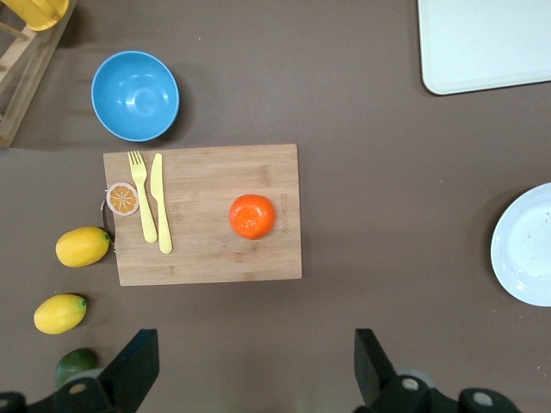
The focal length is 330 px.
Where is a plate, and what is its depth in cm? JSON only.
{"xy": [521, 240], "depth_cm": 59.3}
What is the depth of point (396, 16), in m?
0.54
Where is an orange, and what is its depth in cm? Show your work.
Location: (251, 211)
Edge pixels: (229, 217), (275, 217)
Span in the image = 275 - 229 = 46 px
Actual span: about 7.2 cm
Depth = focal length * actual span / span in the image = 330 * 7.2 / 46 = 51.7 cm
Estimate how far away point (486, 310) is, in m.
0.62
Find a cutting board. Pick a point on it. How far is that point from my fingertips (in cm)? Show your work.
Where the fingertips would meet: pixel (257, 336), depth: about 16.4 cm
Cutting board: pixel (205, 178), depth: about 56.9 cm
Ahead = object depth - fingertip depth = 56.9 - 16.4 = 40.5 cm
Right of the fingertips: about -11.4 cm
Down from the fingertips: about -11.6 cm
Total distance = sqrt(ahead^2 + right^2 + down^2) = sqrt(40.5^2 + (-11.4)^2 + (-11.6)^2) = 43.6 cm
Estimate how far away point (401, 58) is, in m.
0.55
